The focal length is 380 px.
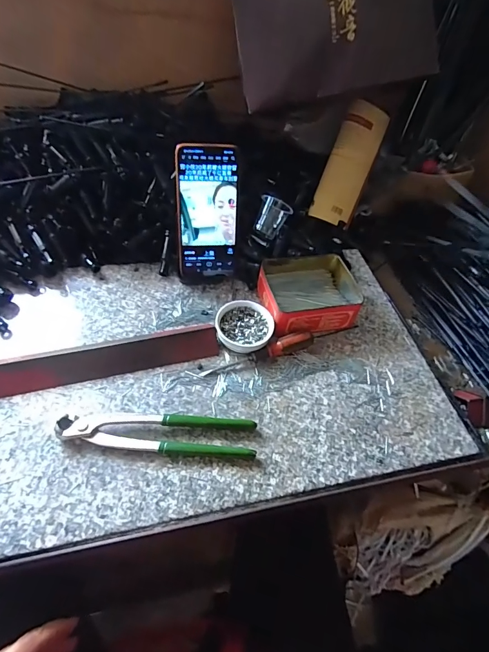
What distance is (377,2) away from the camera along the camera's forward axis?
0.517 metres

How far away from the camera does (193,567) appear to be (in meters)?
0.870

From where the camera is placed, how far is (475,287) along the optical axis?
55.7 cm

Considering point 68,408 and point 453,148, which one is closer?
point 68,408

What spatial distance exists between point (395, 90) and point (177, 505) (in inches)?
28.32

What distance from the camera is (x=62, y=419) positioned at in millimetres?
383

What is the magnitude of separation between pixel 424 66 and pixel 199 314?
472 mm

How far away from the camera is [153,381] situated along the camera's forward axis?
17.33 inches

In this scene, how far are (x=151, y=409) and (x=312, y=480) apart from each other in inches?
7.35

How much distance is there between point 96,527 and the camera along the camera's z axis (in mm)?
340

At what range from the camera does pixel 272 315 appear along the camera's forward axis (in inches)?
19.15

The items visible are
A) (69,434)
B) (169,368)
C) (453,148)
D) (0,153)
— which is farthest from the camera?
(453,148)

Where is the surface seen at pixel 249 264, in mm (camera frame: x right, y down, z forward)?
(7, -86, 535)

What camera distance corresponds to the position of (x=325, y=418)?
434mm

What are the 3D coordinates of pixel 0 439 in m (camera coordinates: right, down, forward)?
(-0.245, 0.114, 0.380)

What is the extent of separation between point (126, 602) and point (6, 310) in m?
0.702

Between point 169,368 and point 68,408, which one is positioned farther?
point 169,368

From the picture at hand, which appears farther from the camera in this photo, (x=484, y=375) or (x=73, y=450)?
(x=484, y=375)

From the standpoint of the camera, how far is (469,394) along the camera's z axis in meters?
0.491

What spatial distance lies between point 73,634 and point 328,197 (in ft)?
2.177

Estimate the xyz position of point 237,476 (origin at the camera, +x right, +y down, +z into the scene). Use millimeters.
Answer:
(-7, 152, 382)

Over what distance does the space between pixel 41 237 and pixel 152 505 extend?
1.267ft

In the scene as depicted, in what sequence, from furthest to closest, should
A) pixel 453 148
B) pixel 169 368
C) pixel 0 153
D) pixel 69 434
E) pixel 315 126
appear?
pixel 453 148 → pixel 315 126 → pixel 0 153 → pixel 169 368 → pixel 69 434
